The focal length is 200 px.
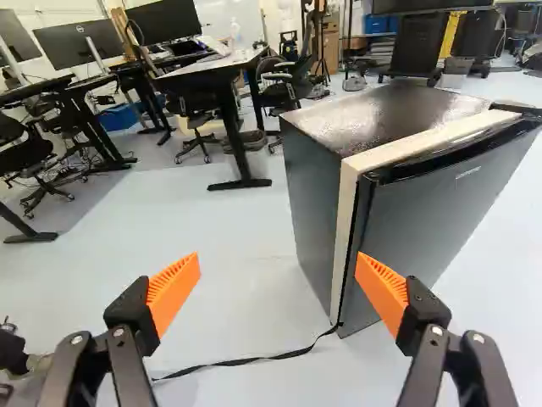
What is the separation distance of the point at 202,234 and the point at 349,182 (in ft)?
3.95

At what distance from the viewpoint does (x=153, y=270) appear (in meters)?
1.21

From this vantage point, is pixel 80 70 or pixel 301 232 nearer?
pixel 301 232

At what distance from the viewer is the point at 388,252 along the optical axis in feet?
1.62

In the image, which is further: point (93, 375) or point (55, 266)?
point (55, 266)

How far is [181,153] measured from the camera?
228.7cm

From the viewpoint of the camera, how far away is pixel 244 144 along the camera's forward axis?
1.55m

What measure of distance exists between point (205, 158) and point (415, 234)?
6.991ft

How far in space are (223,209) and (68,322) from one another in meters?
1.05

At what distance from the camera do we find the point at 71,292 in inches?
45.99

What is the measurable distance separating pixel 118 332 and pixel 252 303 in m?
0.96

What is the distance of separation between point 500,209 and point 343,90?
305.0 centimetres

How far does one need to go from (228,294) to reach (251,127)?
2.28m

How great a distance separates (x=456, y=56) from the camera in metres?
3.22

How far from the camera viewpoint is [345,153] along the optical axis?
394 mm

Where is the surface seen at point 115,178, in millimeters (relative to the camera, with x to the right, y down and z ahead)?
(-1822, -371, 2229)

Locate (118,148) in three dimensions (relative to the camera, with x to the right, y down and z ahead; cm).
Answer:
(-235.2, -92.4, 293.6)

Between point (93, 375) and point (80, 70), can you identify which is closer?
point (93, 375)

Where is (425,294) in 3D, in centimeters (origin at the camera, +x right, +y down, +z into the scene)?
(8.9, 5.1, 12.3)

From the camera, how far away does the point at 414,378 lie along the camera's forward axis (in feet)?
0.27

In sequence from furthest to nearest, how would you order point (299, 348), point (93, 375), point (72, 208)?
1. point (72, 208)
2. point (299, 348)
3. point (93, 375)

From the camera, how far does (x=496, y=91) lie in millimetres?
2688

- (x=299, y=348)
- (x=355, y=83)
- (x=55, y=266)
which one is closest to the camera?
(x=299, y=348)
